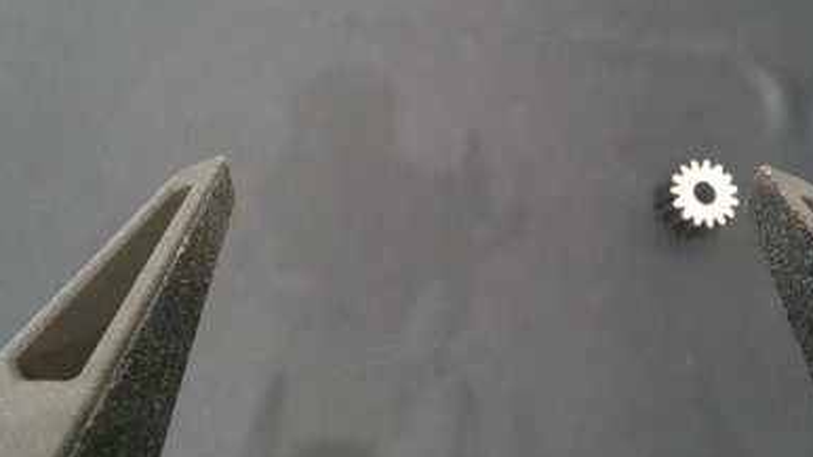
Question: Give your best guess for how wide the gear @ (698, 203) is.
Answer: 4.6 centimetres

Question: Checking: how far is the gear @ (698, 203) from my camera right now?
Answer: 40.7 centimetres

